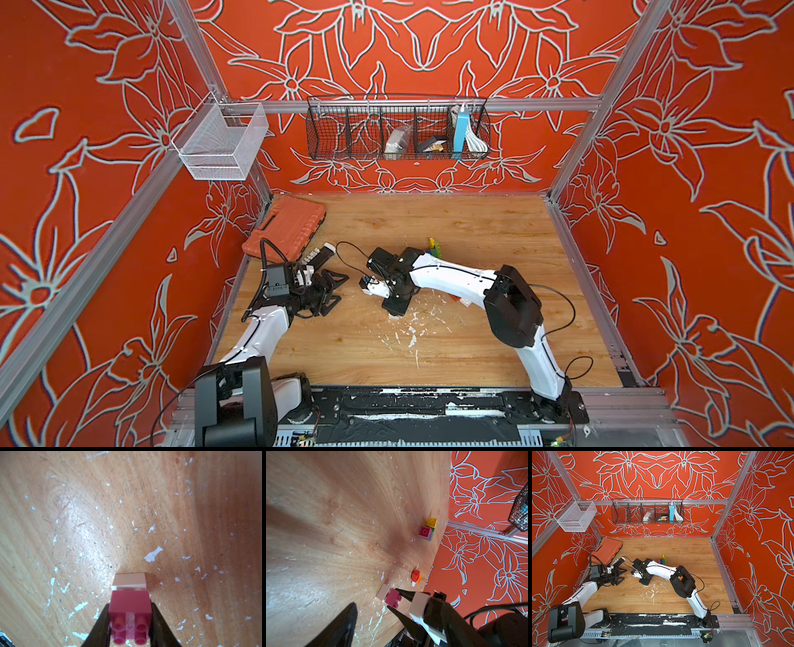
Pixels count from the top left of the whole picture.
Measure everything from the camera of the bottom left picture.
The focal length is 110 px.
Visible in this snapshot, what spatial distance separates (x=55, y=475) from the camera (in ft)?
0.30

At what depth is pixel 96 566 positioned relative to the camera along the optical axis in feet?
0.39

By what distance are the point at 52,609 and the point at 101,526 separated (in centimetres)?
12.0

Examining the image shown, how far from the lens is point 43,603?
137mm

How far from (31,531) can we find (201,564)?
0.17m

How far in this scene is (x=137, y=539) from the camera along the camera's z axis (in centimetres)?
10.6

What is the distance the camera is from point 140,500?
0.312 feet

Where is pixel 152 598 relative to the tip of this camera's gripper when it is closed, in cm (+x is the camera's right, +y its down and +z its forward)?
(2.5, 0.5, 3.1)

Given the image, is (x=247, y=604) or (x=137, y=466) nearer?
(x=137, y=466)

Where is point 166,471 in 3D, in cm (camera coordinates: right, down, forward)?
(2.9, -5.9, 8.7)

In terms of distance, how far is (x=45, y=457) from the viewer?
0.09 metres

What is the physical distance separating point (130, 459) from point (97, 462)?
0.03 meters

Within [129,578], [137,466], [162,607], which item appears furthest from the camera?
[162,607]

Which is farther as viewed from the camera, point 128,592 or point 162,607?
point 162,607

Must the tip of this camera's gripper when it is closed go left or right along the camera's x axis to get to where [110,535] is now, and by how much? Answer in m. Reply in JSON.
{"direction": "left", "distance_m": 0.020}

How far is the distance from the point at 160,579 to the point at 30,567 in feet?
0.47

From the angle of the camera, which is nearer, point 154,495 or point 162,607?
point 154,495

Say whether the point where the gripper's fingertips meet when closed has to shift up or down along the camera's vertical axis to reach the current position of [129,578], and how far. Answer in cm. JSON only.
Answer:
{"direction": "up", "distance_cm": 2.1}

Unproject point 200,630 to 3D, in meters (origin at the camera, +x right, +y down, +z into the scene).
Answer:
(0.086, 0.094, 0.139)

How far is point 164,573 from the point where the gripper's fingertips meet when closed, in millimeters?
47

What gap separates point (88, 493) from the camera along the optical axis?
95mm

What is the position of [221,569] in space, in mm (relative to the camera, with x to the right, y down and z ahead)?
(91, 19, 113)

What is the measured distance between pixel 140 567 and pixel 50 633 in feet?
0.52

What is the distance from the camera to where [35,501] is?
0.10 meters

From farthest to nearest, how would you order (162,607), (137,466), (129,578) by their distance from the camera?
(162,607) > (129,578) > (137,466)

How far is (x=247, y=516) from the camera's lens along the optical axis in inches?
3.78

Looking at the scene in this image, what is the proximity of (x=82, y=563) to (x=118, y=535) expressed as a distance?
4.9 cm
